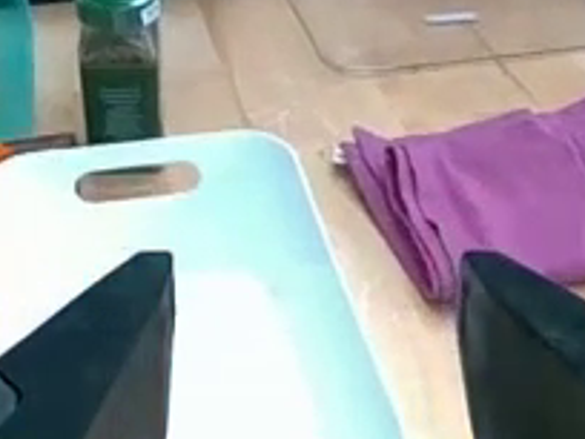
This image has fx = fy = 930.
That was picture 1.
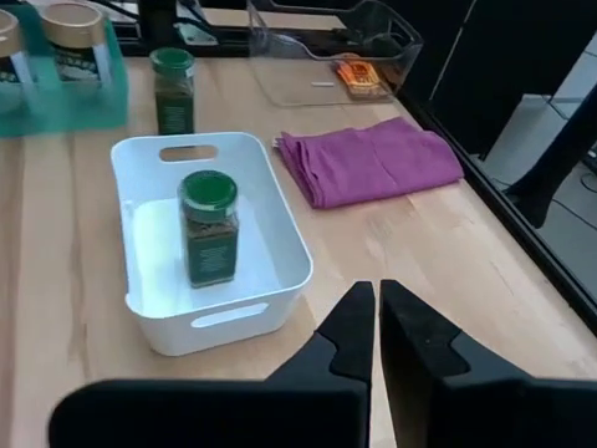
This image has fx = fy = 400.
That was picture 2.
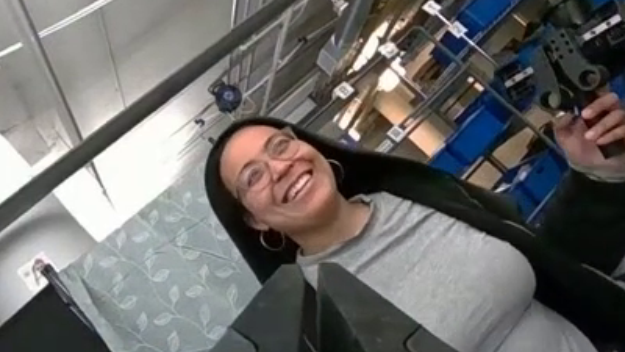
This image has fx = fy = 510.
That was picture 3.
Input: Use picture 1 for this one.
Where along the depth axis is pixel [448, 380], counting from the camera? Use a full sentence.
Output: Pixel [448, 380] sits 42.7cm from the camera.
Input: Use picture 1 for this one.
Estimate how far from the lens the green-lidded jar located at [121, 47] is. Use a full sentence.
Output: The green-lidded jar located at [121, 47] appears at a camera distance of 47.4cm.
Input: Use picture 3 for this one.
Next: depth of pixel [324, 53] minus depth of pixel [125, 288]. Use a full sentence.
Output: Compared with pixel [125, 288], pixel [324, 53] is farther from the lens by 333.8cm.
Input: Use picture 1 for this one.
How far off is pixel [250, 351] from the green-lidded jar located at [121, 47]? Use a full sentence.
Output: Measured point to point, the green-lidded jar located at [121, 47] and pixel [250, 351] are 17.0cm apart.
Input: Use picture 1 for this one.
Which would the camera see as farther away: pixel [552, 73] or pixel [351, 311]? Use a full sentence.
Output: Depth comparison of pixel [552, 73] and pixel [351, 311]: the farther is pixel [552, 73].
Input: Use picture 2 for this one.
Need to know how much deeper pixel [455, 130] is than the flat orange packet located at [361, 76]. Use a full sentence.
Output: Subtracting the depth of the flat orange packet located at [361, 76] from that of pixel [455, 130] gives 128.7cm.
